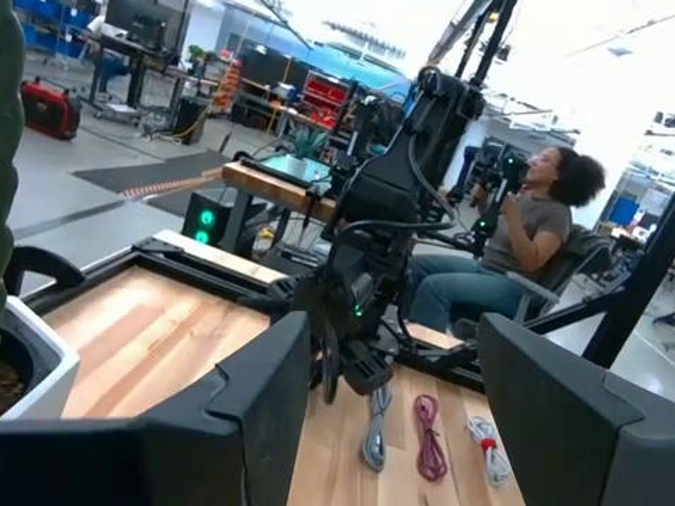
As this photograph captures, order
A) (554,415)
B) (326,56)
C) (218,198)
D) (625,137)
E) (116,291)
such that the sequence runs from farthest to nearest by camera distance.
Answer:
(326,56) → (625,137) → (218,198) → (116,291) → (554,415)

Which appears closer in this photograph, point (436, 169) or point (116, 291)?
point (436, 169)

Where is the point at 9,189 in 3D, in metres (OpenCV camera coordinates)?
(-0.162, -0.032, 0.233)

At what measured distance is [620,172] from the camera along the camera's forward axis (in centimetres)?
426.0

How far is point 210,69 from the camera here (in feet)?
16.551

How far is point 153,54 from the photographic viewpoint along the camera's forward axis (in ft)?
15.461

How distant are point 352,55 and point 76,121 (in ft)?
8.928

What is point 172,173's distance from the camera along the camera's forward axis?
417.3 centimetres

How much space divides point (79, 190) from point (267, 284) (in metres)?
2.861

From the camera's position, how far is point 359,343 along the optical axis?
0.499m

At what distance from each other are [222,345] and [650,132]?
4.820 metres

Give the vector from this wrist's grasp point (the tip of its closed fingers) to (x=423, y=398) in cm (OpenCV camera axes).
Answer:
(10.4, 18.2, 51.6)

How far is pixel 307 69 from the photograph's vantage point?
4.952 meters

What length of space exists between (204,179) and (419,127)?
4044mm

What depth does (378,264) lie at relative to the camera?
49.1 cm

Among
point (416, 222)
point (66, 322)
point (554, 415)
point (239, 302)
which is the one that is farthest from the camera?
point (239, 302)

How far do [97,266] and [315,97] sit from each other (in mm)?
4617

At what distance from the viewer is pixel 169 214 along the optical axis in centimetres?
327.6

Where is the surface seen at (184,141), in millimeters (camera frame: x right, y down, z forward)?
(-1681, -1238, 5149)

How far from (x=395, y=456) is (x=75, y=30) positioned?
5718 mm

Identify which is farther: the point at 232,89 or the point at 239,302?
the point at 232,89

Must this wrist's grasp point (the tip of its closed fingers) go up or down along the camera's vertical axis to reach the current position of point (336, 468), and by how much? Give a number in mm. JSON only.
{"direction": "down", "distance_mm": 198}

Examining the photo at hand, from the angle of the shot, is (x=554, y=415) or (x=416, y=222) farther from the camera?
(x=416, y=222)

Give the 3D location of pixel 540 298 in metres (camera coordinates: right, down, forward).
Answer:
(0.819, 0.184, 1.783)

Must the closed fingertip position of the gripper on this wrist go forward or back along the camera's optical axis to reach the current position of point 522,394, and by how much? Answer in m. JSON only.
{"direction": "back", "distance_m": 0.028}

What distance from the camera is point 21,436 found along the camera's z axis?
37 millimetres

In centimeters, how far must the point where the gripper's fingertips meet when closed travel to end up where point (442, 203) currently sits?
38.6
